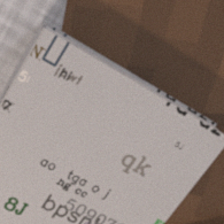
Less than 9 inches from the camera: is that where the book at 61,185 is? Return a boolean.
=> false
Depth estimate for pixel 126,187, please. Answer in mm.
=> approx. 320 millimetres
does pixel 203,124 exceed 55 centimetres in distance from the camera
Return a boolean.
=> false
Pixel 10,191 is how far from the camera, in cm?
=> approx. 30.8 centimetres
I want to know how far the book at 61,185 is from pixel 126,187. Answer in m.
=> approx. 0.045 metres
